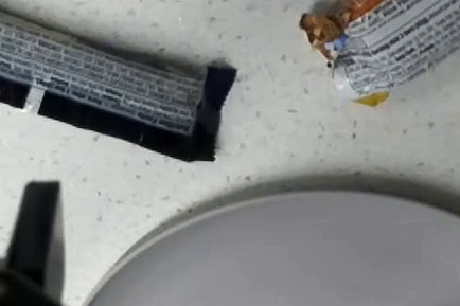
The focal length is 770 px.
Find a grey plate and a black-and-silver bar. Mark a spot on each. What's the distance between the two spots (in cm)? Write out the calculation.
Grey plate: pixel (288, 277), depth ≈ 38.0 cm
Black-and-silver bar: pixel (45, 70), depth ≈ 32.0 cm
Difference across the image ≈ 15.0 cm
Depth difference = 38.0 − 32.0 = 6.0 cm
Distance = √(difference across the image² + depth difference²) = √(15.0² + 6.0²) = 16.2 cm
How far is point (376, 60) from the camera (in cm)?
30.5
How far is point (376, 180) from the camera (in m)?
0.357
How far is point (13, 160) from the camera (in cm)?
36.3
